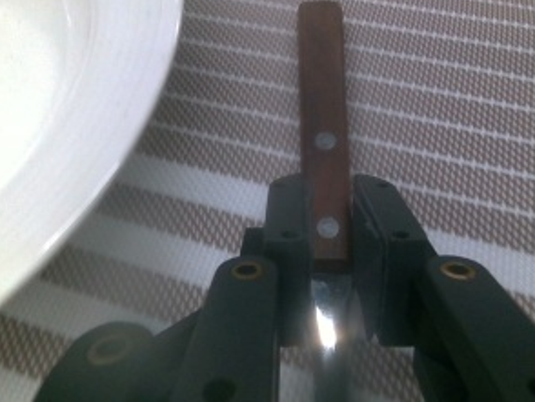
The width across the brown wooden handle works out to 0.4 in.
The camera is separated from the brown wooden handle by 4.8 in.
